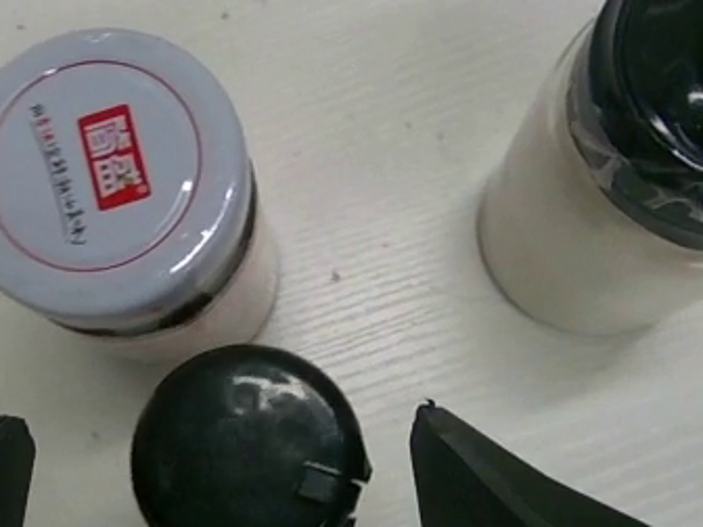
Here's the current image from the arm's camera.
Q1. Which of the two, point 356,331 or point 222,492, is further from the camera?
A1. point 356,331

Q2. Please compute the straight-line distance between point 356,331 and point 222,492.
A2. 117mm

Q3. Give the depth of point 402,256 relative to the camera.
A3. 256mm

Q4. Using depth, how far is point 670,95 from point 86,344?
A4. 175mm

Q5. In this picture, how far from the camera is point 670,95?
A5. 150mm

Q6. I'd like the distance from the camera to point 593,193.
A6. 172mm

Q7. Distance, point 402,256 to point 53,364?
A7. 113mm

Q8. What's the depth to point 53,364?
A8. 244mm

